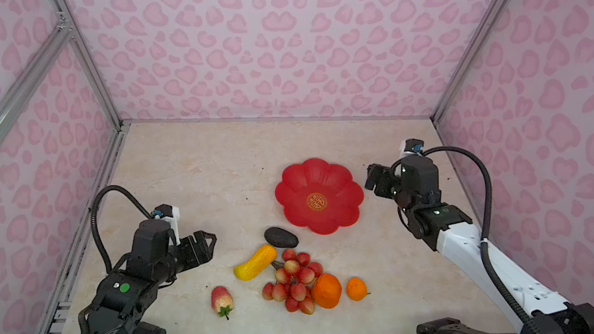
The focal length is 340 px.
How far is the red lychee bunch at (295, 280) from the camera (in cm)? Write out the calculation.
Edges: (286, 308), (304, 253)
Actual size ≈ 14.3 cm
Size in pixels = √((304 - 286)² + (308 - 253)²) = 58 px
Depth = focal length · actual size / size in pixels = 340 · 14.3 / 58 = 83.8 cm
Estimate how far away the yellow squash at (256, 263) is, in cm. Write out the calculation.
Edges: (237, 278), (276, 248)
Actual size ≈ 12.3 cm
Size in pixels = √((276 - 237)² + (278 - 248)²) = 49 px
Depth = focal length · actual size / size in pixels = 340 · 12.3 / 49 = 85.3 cm
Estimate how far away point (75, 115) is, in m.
1.03
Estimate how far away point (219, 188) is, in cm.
105.3
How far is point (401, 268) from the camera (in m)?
0.89
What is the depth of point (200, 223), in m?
0.97
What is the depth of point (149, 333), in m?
0.66
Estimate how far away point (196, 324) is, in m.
0.80
